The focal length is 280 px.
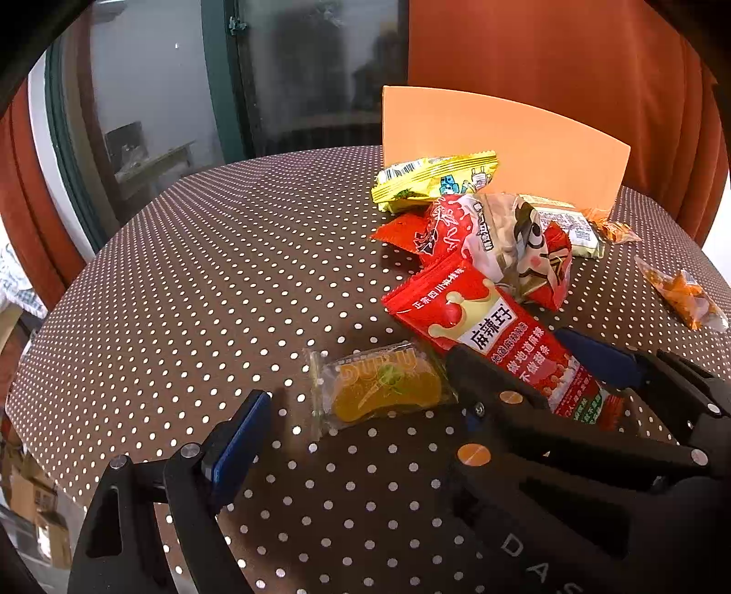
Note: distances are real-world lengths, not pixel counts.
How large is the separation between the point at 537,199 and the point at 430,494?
0.260 meters

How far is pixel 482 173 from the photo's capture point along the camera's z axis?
0.505 feet

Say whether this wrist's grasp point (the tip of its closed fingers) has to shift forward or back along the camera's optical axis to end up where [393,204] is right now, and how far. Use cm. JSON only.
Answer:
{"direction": "forward", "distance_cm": 5.5}

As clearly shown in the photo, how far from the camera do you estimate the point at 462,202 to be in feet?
0.482

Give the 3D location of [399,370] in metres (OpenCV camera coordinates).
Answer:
(0.013, 0.024, 0.119)

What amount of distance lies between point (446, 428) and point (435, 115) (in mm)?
229

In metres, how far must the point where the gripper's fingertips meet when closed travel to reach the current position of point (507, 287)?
0.091

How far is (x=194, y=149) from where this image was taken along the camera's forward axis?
604 mm

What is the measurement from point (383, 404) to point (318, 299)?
0.078 metres

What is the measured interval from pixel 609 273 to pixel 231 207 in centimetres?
38.7

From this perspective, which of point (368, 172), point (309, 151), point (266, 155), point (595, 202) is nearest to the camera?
point (595, 202)

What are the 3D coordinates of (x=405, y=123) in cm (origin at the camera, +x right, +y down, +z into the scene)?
(3.1, -16.1, 19.6)

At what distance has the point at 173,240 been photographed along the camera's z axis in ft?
0.794

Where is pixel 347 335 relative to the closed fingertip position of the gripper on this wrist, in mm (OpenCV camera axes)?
(-11, -24, 14)

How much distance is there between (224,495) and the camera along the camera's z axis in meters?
0.063

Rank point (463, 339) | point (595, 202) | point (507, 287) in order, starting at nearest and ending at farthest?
1. point (463, 339)
2. point (507, 287)
3. point (595, 202)

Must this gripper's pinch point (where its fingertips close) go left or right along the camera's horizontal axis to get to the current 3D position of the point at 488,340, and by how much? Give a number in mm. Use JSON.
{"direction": "right", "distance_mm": 52}

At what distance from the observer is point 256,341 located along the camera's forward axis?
0.144 m

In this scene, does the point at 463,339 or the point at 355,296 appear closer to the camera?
the point at 463,339

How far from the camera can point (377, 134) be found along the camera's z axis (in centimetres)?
58.5

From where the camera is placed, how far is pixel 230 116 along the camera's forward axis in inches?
18.30

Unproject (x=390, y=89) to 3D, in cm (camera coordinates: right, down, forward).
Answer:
(1.8, -18.2, 17.4)

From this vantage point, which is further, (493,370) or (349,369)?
(349,369)

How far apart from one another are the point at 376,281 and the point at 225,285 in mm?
104

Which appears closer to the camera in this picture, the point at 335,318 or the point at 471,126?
the point at 335,318

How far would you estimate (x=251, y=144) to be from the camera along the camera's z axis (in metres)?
0.559
